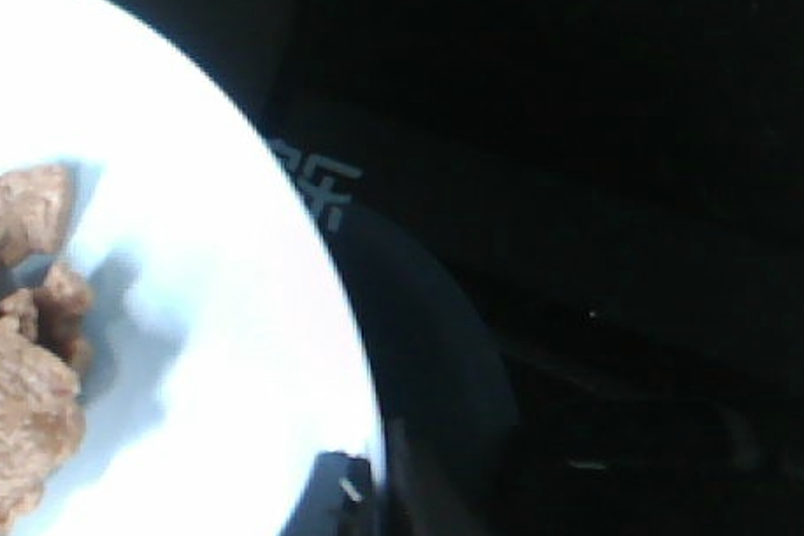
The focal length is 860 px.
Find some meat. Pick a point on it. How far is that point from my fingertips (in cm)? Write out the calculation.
Where the fingertips would meet: at (383, 515), depth ~ 11.7 cm
Meat: at (18, 210), depth ~ 14.4 cm
Forward = object depth - fingertip depth = 14.4 - 11.7 = 2.7 cm
Right of the fingertips ~ -6.0 cm
Down from the fingertips ~ -4.3 cm
Distance = sqrt(forward**2 + right**2 + down**2) = sqrt(2.7**2 + (-6.0)**2 + (-4.3)**2) = 7.9 cm
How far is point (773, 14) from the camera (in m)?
0.167
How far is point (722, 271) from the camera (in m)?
0.162
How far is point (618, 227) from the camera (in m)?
0.168
